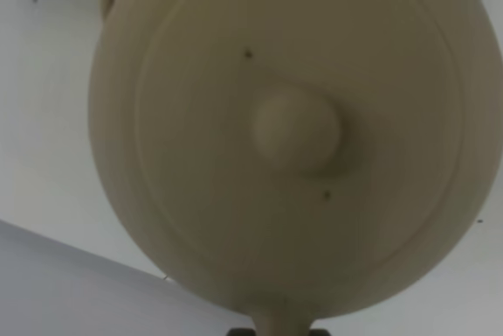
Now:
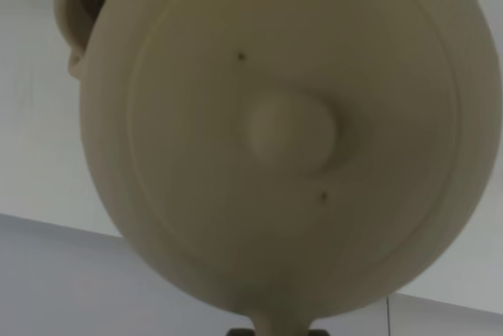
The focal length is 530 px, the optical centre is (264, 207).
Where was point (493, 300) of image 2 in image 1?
out of view
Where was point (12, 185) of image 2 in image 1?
[16, 188]
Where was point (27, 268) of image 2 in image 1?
[14, 278]
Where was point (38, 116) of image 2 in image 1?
[56, 121]
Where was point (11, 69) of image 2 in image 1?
[38, 69]
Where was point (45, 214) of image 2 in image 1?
[43, 224]
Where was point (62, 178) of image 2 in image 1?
[67, 188]
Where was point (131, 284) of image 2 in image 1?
[116, 311]
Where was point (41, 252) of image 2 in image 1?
[31, 263]
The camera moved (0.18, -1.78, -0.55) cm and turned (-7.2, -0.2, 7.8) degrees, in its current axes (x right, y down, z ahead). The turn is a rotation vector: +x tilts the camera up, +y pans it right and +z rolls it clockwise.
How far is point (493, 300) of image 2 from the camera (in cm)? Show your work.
Match in image 1: out of view, so can't triangulate
Estimated depth: about 41.8 cm
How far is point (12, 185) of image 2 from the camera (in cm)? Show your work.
Match in image 1: (16, 188)
Lens distortion: small
Without the rotation = (16, 188) rotated by (7.2, 0.2, -7.8) degrees = (11, 155)
Disparity in y = 155 - 185 = -30 px
Pixels from centre = 155 - 207 = -52 px
Depth = (focal length * move down - pixels from centre * move ahead) / disparity = (530 * (-1.78) - (-52) * (-0.55)) / (-30) = (-943.4 - 28.6) / (-30) = -972 / (-30) = 32.4 cm
